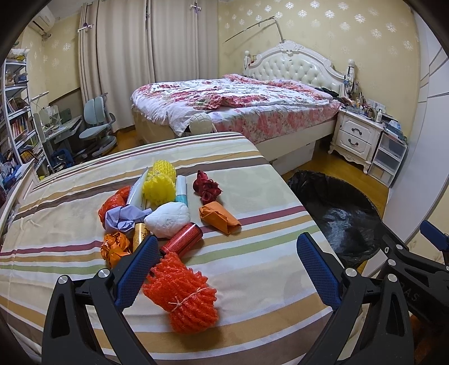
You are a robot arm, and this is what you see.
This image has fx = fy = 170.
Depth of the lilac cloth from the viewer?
~7.4 inches
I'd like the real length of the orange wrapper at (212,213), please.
~2.0 inches
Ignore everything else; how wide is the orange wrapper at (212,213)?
~1.1 inches
